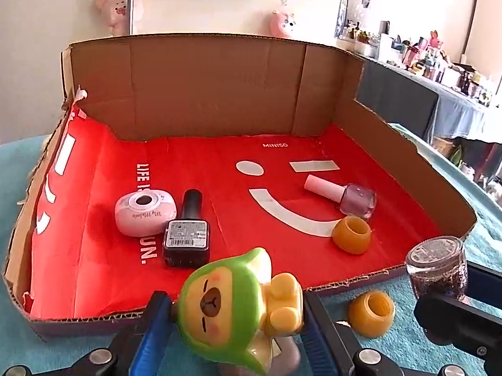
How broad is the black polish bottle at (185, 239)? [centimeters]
~3 centimeters
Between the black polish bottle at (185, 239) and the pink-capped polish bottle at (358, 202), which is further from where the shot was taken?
The pink-capped polish bottle
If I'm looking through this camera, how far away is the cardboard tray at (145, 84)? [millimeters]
~314 millimeters
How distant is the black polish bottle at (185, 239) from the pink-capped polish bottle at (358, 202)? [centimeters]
~18 centimeters
